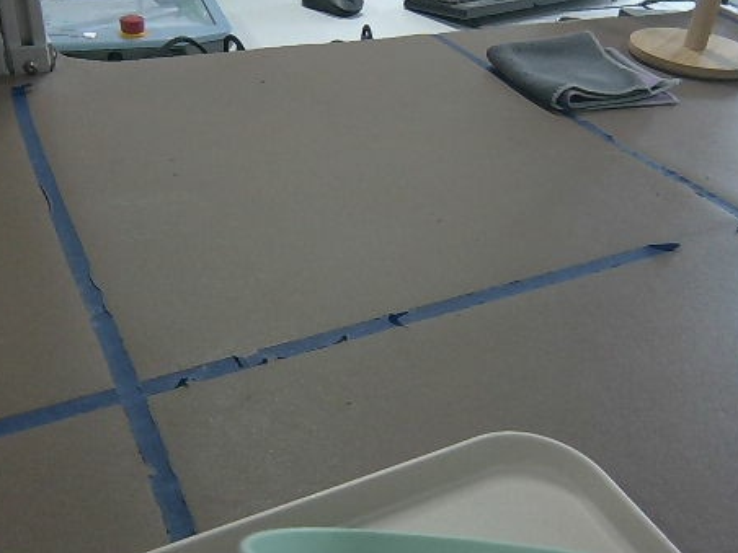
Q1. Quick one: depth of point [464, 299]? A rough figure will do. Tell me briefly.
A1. Point [464, 299] has a depth from the camera of 0.39 metres.

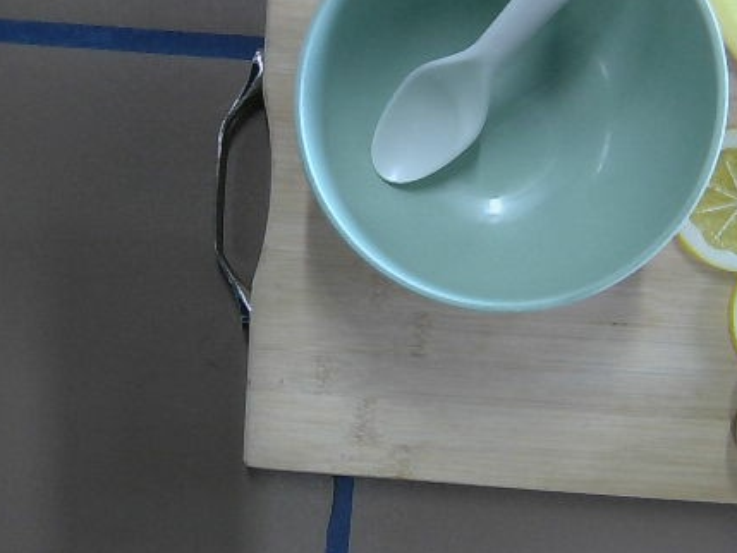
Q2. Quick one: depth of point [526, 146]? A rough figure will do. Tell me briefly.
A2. Point [526, 146] has a depth from the camera of 0.31 metres.

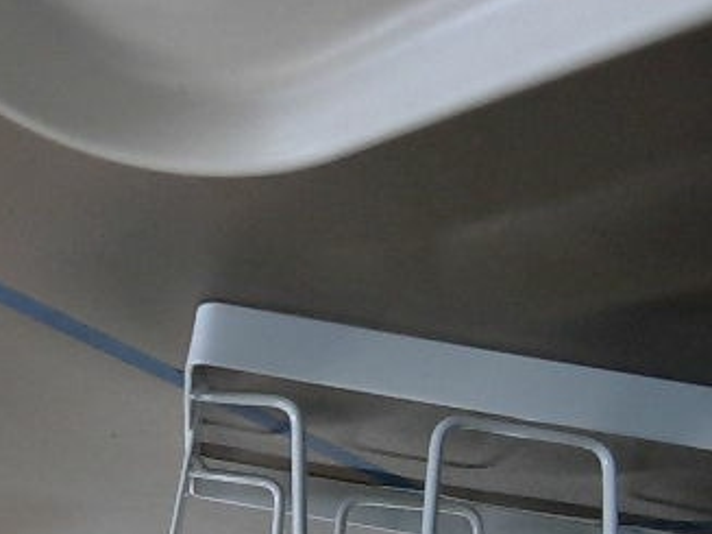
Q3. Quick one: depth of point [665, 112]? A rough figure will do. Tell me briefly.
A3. Point [665, 112] has a depth from the camera of 0.15 metres.

